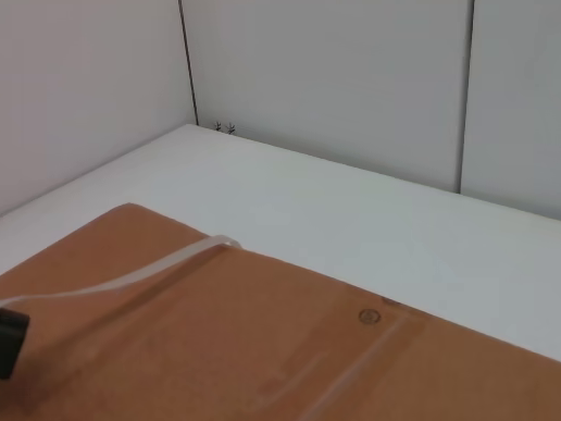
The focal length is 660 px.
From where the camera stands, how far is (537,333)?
20.99 inches

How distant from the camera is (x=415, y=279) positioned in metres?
0.605

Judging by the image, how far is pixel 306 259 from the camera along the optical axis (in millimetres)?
643

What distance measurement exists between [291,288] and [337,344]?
0.083 metres

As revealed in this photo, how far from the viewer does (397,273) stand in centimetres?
61.3

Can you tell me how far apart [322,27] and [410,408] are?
0.453 meters

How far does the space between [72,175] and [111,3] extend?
216 mm

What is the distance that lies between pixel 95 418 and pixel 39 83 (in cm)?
42.3

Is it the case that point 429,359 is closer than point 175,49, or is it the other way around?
point 429,359

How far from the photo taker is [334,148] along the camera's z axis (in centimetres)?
82.7

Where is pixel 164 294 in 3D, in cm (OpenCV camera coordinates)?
(-10.6, 7.7, 60.1)

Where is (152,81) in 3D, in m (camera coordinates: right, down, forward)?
(-0.172, -0.175, 0.882)

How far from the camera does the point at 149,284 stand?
0.616 meters

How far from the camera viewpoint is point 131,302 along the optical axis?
59.3cm

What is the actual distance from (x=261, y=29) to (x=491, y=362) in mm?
494

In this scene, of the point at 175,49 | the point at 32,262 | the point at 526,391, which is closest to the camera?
the point at 526,391

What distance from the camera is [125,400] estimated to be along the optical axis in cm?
49.3

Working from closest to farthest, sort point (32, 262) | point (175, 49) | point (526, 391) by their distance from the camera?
point (526, 391) < point (32, 262) < point (175, 49)

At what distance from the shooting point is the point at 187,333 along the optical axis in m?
0.553

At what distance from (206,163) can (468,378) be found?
0.461 m

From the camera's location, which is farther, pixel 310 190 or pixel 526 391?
pixel 310 190

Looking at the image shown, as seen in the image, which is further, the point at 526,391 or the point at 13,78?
the point at 13,78

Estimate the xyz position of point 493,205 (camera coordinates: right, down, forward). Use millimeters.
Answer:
(225, -6, 707)
